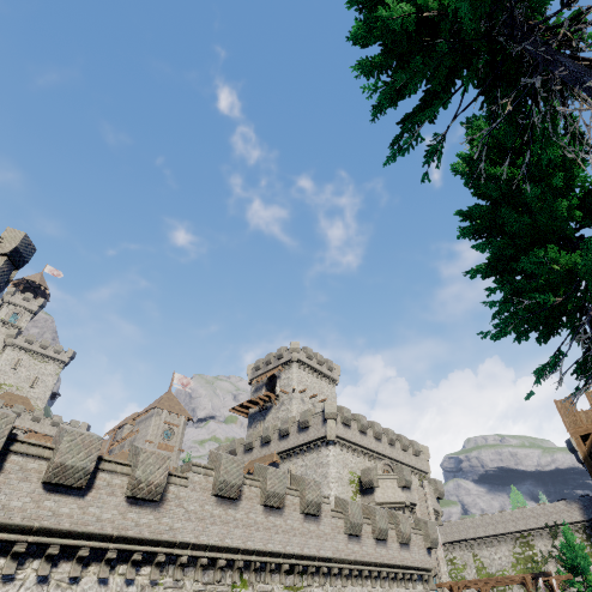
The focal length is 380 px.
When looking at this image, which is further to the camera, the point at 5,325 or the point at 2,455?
the point at 5,325

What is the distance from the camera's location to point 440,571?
3606 cm

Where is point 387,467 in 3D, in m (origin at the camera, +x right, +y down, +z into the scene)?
(11.04, 20.21, 44.18)

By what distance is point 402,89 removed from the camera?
7037 mm

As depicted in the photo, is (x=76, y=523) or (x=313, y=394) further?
(x=313, y=394)

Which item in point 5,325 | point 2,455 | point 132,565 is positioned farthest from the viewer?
point 5,325

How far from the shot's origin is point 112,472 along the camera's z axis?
15.9 metres

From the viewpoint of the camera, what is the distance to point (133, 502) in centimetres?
1598

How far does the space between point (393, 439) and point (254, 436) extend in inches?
667

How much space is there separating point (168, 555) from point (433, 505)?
33.5 metres

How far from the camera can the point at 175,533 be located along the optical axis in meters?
16.5

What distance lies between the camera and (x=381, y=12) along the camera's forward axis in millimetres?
4980

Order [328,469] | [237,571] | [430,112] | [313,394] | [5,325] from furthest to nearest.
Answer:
[5,325] > [313,394] > [328,469] > [237,571] > [430,112]

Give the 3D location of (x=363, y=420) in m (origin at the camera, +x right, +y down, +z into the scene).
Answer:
(8.02, 14.21, 43.31)

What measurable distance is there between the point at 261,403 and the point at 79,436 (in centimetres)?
4421

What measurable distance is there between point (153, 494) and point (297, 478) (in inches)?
365

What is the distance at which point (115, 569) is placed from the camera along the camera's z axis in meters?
15.0

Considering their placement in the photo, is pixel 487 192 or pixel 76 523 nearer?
pixel 487 192

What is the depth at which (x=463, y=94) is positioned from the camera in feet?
21.9

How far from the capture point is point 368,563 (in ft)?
77.7

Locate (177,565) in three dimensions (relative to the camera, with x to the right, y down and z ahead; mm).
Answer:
(-4722, 11073, 16286)

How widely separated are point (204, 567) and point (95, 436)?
24.9 ft

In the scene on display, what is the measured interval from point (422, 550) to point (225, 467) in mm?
19430
